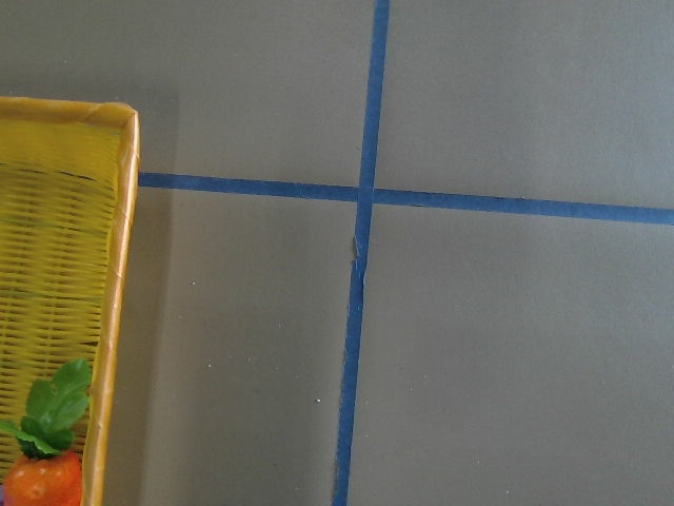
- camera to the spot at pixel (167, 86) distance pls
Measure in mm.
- 342 mm.
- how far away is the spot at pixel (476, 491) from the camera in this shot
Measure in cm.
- 32.2 cm.
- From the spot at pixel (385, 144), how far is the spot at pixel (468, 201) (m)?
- 0.068 m.
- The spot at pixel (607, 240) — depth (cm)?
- 32.3 cm.
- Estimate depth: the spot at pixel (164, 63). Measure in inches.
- 13.5 in.
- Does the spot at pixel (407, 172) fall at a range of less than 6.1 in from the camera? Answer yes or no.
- No.
